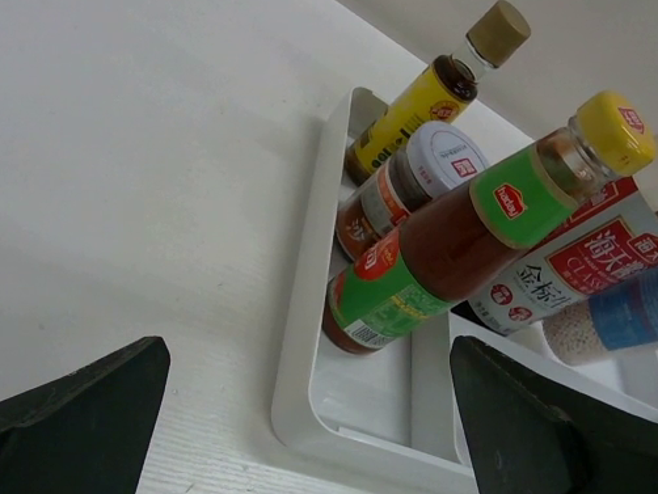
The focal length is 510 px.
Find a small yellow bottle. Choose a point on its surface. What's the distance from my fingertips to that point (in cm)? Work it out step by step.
Where the fingertips would meet: at (306, 348), depth ≈ 14.9 cm
Small yellow bottle: at (445, 88), depth ≈ 32.0 cm
Ahead = object depth − fingertip depth = 32.0 − 14.9 = 17.1 cm
Right of the fingertips ≈ 8.1 cm
Down from the fingertips ≈ -14.4 cm
Straight-line distance = √(ahead² + right² + down²) = √(17.1² + 8.1² + (-14.4)²) = 23.8 cm
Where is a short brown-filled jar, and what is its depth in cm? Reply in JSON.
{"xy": [439, 159], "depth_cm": 29.1}
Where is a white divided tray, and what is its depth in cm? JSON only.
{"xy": [378, 414], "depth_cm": 31.0}
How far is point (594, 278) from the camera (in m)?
0.303
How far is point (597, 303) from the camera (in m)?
0.367
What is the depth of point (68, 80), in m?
0.298
